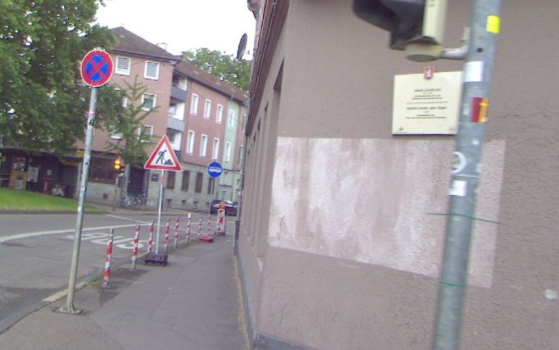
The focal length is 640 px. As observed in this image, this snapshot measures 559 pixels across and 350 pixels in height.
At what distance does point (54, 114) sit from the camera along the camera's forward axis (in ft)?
110

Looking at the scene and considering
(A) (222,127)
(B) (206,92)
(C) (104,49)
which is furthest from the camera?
(A) (222,127)

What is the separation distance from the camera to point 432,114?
15.0 ft

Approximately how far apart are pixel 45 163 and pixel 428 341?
1769 inches

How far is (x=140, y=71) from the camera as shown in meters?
56.7

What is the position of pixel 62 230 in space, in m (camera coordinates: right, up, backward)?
(-6.92, -1.69, -19.74)

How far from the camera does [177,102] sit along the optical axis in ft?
200

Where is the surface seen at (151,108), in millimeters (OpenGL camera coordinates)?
(-9442, 4711, -46611)

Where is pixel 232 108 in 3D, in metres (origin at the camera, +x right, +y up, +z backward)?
(-5.39, 7.15, -72.20)

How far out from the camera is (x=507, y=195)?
4249mm

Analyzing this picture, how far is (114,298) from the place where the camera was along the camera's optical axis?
854 cm

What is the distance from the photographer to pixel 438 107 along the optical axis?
459 centimetres

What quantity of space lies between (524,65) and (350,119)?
123cm

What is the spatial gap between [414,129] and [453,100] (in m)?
0.31

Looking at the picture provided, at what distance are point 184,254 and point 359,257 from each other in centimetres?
1245

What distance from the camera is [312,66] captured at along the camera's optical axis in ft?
17.2

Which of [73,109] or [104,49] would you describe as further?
[73,109]

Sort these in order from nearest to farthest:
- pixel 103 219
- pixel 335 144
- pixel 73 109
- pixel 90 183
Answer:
pixel 335 144 → pixel 103 219 → pixel 73 109 → pixel 90 183

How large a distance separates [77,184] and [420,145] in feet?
147

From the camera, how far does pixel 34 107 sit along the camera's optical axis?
1389 inches

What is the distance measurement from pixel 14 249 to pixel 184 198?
5028 centimetres

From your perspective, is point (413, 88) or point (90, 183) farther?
point (90, 183)

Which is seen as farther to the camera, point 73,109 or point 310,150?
point 73,109
